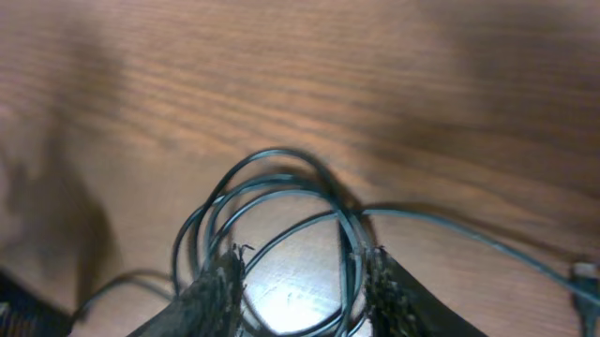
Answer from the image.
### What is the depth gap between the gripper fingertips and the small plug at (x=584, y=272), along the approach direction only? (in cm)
~6.4 centimeters

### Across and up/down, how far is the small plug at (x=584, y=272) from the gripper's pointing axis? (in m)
0.167 meters right and 0.058 meters down

